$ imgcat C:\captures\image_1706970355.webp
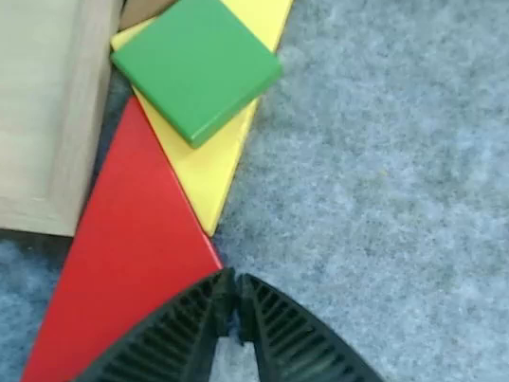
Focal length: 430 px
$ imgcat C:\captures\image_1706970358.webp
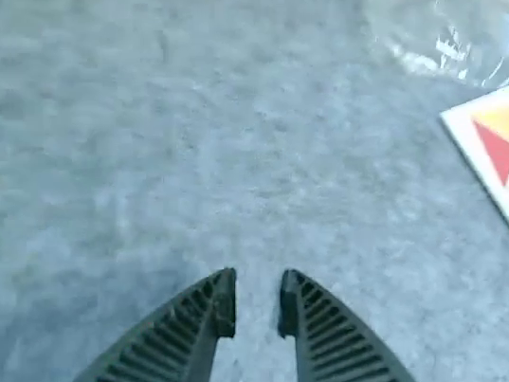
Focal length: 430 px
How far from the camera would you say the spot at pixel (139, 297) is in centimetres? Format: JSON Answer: {"estimate_cm": 14.8}
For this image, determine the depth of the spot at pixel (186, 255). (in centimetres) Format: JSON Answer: {"estimate_cm": 15.7}
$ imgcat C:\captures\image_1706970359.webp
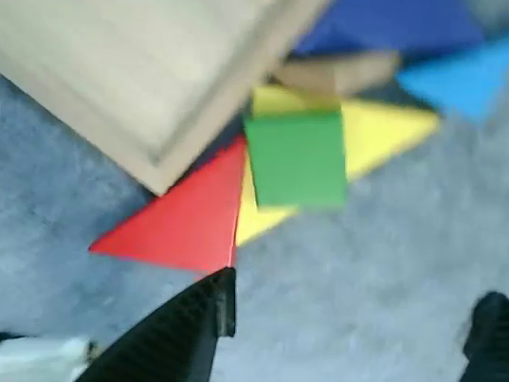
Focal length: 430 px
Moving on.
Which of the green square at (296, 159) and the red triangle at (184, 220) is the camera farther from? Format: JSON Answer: {"estimate": "red triangle"}
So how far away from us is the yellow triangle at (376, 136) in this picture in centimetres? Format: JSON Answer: {"estimate_cm": 16.1}
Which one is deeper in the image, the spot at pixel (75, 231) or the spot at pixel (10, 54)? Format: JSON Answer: {"estimate": "spot at pixel (75, 231)"}
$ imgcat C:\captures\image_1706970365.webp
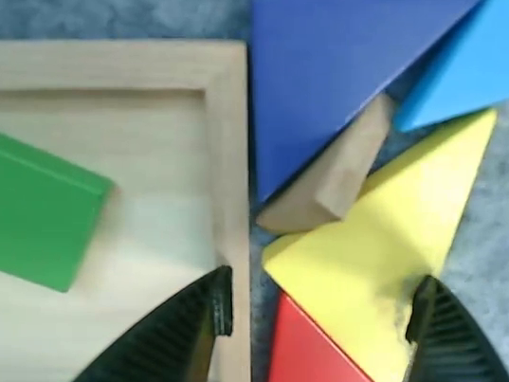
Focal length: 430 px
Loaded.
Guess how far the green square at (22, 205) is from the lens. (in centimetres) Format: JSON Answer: {"estimate_cm": 10.7}
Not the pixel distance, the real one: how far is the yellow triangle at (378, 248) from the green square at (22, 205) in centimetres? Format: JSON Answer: {"estimate_cm": 9.1}
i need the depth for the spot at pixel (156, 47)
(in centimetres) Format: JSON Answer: {"estimate_cm": 9.2}
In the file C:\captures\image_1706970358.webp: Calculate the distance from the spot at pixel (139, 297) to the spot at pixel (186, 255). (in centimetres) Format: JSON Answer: {"estimate_cm": 2.2}
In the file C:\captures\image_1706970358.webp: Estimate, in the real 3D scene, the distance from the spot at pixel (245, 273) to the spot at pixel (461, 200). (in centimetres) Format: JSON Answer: {"estimate_cm": 10.7}
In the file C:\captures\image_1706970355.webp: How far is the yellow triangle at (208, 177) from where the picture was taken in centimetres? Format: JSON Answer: {"estimate_cm": 12.4}
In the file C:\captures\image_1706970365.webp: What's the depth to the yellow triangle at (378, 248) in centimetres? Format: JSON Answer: {"estimate_cm": 11.2}
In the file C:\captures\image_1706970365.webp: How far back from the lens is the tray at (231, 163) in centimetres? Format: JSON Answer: {"estimate_cm": 10.3}
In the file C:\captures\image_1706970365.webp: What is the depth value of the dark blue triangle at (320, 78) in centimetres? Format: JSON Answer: {"estimate_cm": 9.2}
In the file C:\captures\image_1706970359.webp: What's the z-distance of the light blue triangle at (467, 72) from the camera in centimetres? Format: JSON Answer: {"estimate_cm": 14.5}
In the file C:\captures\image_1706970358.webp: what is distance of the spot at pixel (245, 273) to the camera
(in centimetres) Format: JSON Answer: {"estimate_cm": 16.0}
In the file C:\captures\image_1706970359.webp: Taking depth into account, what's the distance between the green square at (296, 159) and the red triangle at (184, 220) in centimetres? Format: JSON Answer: {"estimate_cm": 5.8}
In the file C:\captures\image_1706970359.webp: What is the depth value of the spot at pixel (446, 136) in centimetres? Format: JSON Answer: {"estimate_cm": 16.5}
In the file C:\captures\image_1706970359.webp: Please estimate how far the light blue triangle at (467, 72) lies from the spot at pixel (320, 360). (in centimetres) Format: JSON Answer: {"estimate_cm": 15.9}
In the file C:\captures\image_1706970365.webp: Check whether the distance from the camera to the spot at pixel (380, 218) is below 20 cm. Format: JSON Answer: {"estimate": true}
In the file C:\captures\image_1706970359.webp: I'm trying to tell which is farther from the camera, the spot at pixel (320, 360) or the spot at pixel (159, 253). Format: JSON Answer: {"estimate": "spot at pixel (320, 360)"}
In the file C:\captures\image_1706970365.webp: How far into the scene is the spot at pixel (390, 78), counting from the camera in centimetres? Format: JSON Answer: {"estimate_cm": 9.3}
